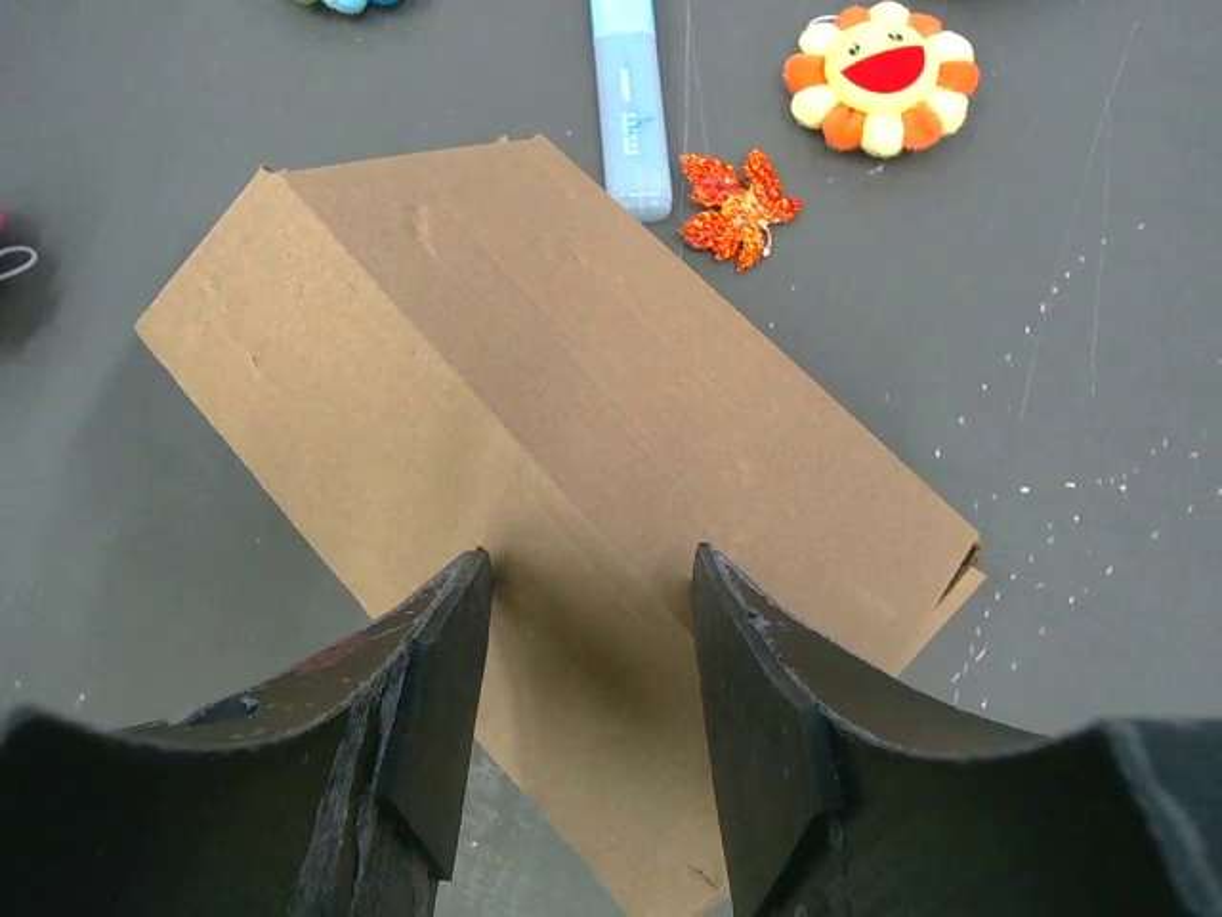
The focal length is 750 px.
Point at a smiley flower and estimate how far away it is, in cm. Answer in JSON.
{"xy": [881, 77], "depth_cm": 26.6}
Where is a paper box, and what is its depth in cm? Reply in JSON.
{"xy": [443, 348], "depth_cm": 15.4}
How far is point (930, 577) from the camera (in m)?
0.176
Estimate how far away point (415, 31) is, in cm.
29.6
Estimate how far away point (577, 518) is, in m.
0.147
